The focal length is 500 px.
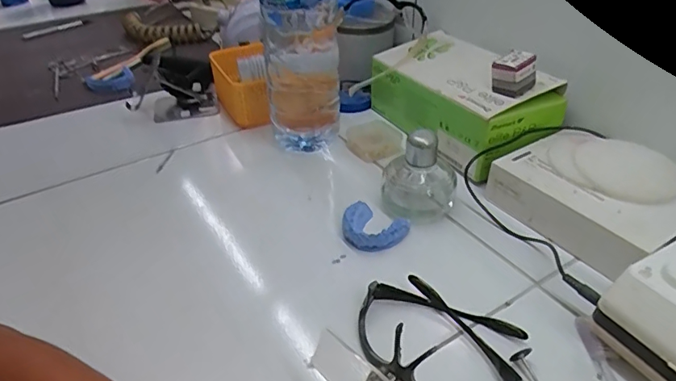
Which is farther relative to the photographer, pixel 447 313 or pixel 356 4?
pixel 356 4

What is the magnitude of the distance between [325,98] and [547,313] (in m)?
0.344

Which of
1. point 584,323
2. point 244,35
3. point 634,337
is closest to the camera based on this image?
point 634,337

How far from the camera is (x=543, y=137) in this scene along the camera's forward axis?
0.542m

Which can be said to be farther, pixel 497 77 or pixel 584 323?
pixel 497 77

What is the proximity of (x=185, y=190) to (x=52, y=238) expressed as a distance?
6.66 inches

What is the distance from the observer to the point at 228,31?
89.5cm

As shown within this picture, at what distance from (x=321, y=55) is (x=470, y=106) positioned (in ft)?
0.573

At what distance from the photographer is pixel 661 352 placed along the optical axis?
32.4 cm

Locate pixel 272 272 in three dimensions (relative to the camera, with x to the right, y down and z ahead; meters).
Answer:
(-0.108, 0.135, 0.820)

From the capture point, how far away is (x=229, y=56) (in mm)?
729

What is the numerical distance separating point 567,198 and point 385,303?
198 millimetres

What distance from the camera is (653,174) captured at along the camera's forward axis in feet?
1.534

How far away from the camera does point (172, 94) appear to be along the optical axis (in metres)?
0.722

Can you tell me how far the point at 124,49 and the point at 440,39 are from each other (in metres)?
0.588

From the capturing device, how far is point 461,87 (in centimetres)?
55.4

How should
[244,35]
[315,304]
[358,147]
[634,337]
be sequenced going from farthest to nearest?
[244,35] > [315,304] > [358,147] > [634,337]

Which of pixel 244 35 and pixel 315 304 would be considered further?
pixel 244 35

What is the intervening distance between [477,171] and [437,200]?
3.06 inches

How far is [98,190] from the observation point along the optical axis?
0.597m

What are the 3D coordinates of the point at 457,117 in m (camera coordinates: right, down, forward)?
(0.130, -0.079, 0.541)

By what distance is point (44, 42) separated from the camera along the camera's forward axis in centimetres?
104.6

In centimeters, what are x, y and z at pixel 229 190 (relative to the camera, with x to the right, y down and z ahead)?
(-15.4, -0.1, 70.7)
